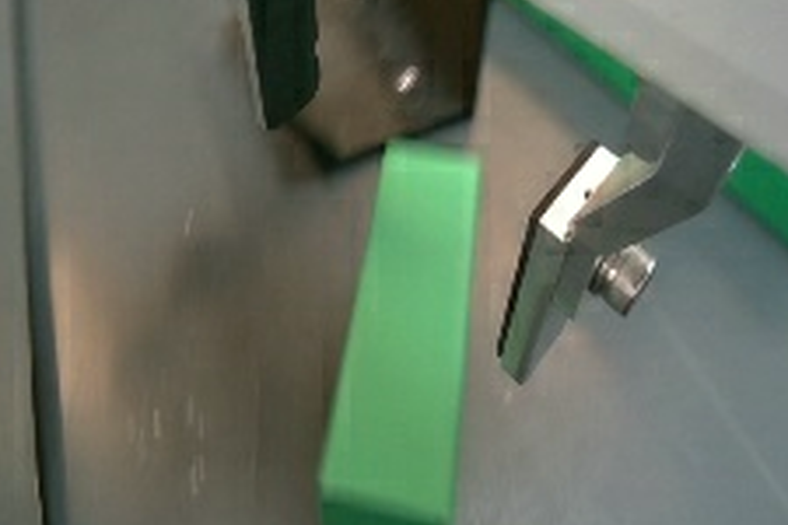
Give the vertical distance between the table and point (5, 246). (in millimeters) Its height is 15 millimetres.
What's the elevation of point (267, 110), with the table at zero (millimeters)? Its height is 80 millimetres.
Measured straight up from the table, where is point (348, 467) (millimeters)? It's 58 millimetres up.
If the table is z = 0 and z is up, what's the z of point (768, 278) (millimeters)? It's 0 millimetres up.
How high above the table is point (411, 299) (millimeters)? It's 58 millimetres up.
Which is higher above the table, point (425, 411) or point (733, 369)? It's point (425, 411).
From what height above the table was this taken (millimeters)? The camera is at 191 millimetres.
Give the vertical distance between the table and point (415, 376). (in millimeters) It's 58 millimetres up.
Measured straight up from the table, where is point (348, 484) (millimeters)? It's 58 millimetres up.
